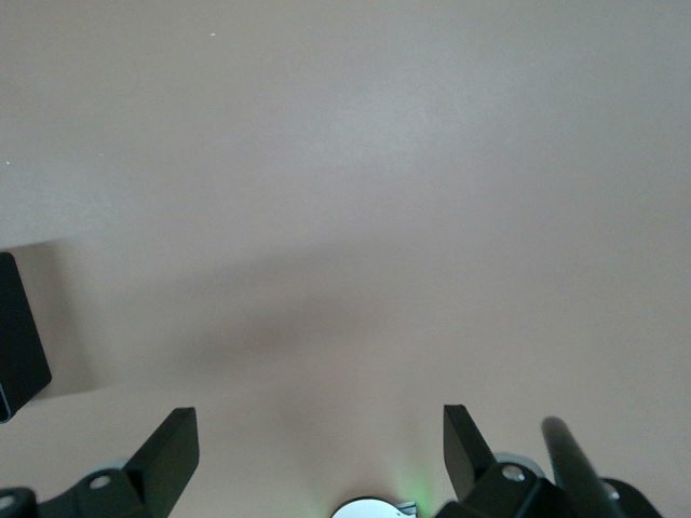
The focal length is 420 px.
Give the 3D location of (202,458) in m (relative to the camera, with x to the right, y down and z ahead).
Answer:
(-0.251, 0.341, 0.715)

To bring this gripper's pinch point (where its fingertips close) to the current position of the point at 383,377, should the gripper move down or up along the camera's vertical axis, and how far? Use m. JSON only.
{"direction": "down", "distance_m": 0.134}

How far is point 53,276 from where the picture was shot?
65.1cm

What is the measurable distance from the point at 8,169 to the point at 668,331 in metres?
1.07

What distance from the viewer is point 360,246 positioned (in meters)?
0.65

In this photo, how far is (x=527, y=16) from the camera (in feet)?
1.95

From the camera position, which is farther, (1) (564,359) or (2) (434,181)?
(1) (564,359)

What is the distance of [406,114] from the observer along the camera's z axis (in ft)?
2.02

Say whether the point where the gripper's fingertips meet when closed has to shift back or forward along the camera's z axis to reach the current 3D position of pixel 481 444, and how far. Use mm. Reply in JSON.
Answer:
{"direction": "back", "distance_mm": 44}

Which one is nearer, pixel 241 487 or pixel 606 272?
pixel 606 272

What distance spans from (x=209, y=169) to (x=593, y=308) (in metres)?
0.65

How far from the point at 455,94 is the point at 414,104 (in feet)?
0.20

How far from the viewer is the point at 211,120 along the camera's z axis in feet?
2.01

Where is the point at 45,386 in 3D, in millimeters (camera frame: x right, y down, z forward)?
(-496, 207, 679)

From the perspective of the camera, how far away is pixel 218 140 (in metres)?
0.62

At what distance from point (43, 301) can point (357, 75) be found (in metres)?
0.60

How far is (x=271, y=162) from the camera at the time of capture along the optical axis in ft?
2.05

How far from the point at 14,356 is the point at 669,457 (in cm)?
107.8

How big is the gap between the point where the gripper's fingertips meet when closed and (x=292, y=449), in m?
0.62

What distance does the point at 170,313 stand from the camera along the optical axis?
2.186 feet

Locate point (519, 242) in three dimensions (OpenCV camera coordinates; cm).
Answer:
(26.9, -2.9, 65.4)

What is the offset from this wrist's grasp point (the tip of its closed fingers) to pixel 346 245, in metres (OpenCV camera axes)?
(0.007, -0.083, 0.487)

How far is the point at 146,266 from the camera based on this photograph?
2.137 ft

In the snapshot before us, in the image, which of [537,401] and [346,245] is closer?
[346,245]

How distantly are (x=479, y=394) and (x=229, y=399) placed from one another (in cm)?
42.1
